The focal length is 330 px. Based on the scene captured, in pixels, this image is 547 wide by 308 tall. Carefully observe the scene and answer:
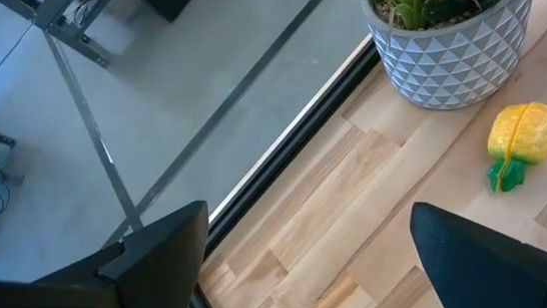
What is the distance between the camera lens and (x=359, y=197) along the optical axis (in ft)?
1.17

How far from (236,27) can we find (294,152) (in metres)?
1.81

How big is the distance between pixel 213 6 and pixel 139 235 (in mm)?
2438

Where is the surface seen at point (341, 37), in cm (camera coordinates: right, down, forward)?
(32.8, -56.3, 156.7)

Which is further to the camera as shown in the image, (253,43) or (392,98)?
(253,43)

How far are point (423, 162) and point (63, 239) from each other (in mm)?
2393

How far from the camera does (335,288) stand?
33.1cm

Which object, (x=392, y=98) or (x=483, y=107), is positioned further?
(x=392, y=98)

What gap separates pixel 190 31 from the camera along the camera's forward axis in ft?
7.47

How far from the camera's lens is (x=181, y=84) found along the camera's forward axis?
2092mm

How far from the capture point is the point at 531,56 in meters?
0.32

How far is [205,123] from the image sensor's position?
1.83 m

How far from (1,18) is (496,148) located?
551.0 cm

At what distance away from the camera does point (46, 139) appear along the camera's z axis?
9.024ft

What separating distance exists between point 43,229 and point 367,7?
2685 mm

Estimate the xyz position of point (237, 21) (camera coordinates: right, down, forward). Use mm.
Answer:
(-222, -830, 2047)

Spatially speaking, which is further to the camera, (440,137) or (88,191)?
(88,191)

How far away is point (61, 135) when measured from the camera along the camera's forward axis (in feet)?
8.68

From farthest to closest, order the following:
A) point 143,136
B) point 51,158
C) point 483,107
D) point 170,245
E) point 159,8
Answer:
point 51,158 → point 159,8 → point 143,136 → point 483,107 → point 170,245

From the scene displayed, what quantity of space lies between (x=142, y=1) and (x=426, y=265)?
321.2 cm

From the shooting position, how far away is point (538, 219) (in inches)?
10.58

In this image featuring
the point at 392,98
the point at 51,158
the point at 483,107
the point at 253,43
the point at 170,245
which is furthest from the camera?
the point at 51,158

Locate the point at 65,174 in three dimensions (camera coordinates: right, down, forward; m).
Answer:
(-1.524, 0.147, 2.395)
